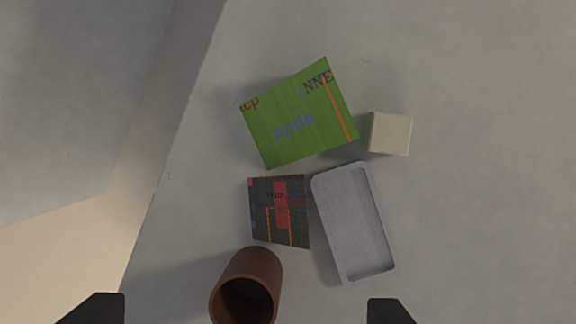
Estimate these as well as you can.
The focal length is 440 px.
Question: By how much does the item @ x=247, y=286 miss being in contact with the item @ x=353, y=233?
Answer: Around 4.4cm.

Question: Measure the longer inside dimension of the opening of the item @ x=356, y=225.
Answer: Around 8.7cm.

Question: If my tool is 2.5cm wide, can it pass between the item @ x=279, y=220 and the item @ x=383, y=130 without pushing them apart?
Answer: Yes.

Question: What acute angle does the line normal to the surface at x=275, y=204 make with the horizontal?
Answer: Around 48°.

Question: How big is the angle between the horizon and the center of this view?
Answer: Around 84°.

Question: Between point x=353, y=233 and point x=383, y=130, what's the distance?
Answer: Around 9.1cm.

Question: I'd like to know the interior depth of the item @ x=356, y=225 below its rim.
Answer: Around 0.8cm.

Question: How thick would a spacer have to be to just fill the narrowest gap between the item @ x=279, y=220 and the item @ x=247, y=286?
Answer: Around 0.5cm.

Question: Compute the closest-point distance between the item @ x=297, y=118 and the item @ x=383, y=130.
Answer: Around 1.2cm.

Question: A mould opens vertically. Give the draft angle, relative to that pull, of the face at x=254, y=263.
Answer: Around 0°.

